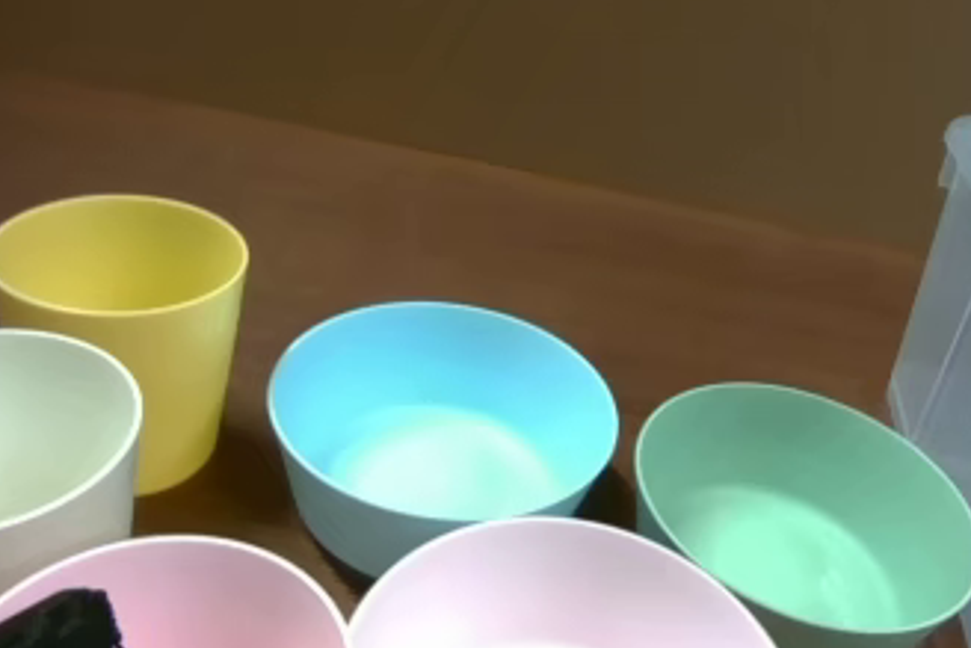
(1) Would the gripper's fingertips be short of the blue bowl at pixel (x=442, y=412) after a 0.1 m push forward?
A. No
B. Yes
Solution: B. Yes
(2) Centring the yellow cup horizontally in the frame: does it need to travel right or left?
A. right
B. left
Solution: A. right
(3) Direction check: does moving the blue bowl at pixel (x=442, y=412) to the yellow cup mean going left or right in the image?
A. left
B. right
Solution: A. left
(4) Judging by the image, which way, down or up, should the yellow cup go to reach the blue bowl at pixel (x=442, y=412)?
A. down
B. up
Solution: A. down
